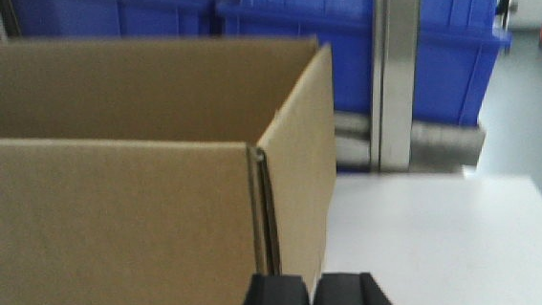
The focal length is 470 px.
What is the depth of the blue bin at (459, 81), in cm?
81.6
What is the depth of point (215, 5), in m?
0.781
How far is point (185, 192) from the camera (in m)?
0.237
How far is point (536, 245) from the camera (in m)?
0.596
